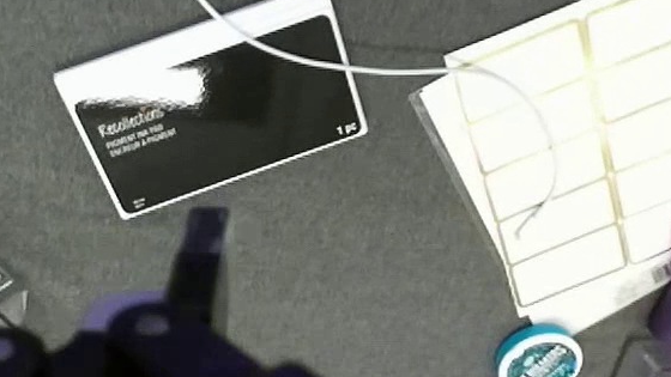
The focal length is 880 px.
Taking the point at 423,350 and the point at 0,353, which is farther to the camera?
the point at 423,350

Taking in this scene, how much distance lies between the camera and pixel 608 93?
69.2 cm

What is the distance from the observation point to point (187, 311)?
122 millimetres

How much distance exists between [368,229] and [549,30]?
20.9 cm

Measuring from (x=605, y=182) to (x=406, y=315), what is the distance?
0.661ft

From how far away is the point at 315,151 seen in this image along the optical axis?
0.656m

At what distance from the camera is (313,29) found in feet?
1.977

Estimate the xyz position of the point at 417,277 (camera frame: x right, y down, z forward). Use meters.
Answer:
(0.069, 0.074, 0.747)

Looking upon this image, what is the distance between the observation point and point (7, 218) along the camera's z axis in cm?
63.8

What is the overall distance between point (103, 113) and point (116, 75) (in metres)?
0.028

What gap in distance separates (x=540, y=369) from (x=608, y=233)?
0.473 ft

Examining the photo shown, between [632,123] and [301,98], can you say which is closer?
[301,98]

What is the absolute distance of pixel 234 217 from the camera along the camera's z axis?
26.66 inches

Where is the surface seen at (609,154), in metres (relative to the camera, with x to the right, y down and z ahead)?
(0.224, -0.028, 0.724)

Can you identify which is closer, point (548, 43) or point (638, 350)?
point (548, 43)

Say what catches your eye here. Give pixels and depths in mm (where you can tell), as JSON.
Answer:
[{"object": "white grid sheets", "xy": [600, 135], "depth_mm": 712}, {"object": "round teal disc", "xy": [539, 363], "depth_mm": 813}, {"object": "white cord", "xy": [386, 72]}]

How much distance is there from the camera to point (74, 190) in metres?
0.638

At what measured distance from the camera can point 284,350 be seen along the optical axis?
2.477 ft
